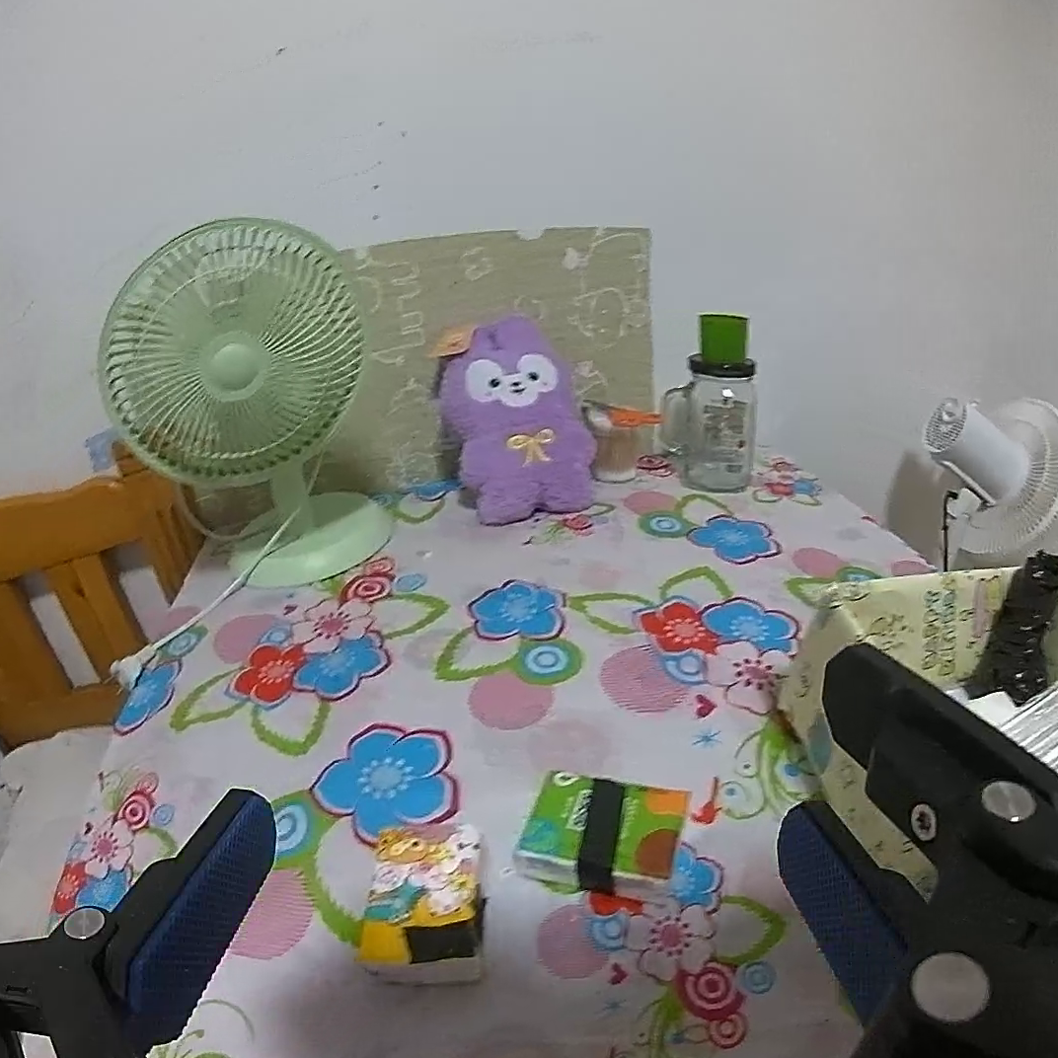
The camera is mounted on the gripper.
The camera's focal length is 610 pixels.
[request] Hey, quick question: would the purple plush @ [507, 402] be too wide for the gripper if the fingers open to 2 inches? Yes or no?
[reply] yes
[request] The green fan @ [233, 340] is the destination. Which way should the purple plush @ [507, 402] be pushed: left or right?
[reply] left
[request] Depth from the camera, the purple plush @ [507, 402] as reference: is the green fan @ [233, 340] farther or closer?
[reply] closer
